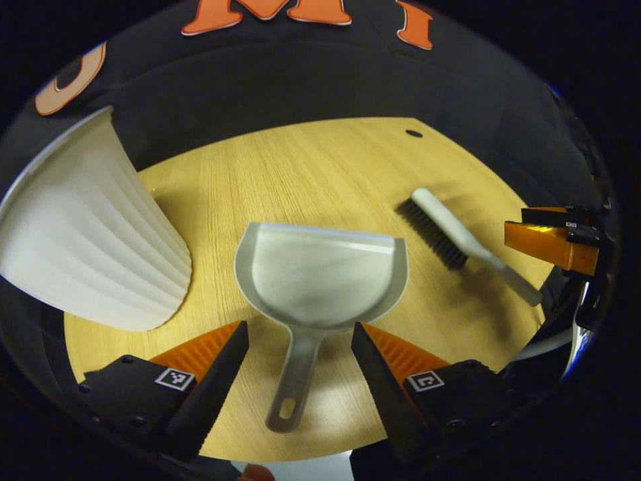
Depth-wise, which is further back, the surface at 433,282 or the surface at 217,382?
surface at 433,282
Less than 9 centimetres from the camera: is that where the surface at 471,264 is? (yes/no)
no
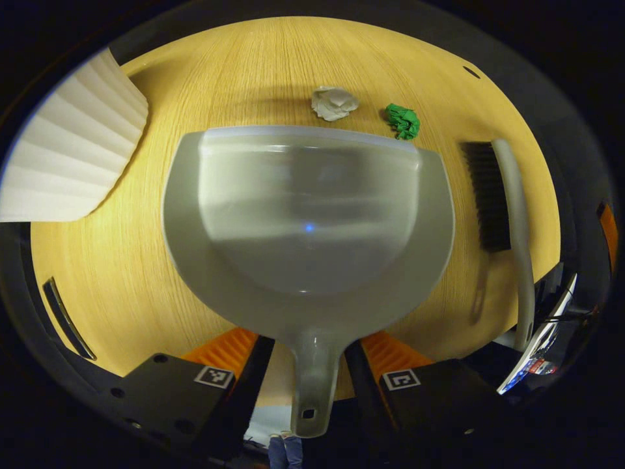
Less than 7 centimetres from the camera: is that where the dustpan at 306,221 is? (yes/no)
no
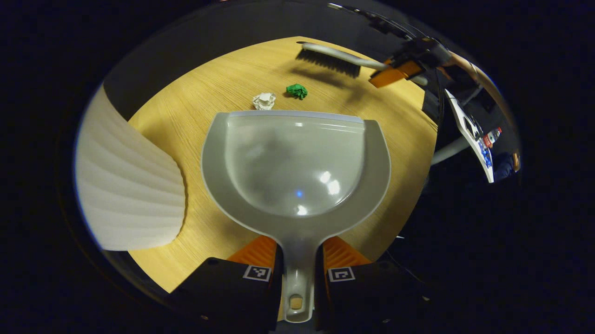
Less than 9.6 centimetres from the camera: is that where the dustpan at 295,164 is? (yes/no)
no
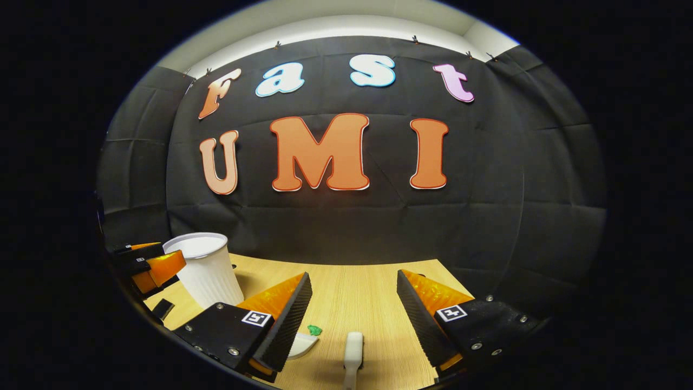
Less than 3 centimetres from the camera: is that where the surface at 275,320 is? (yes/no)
no
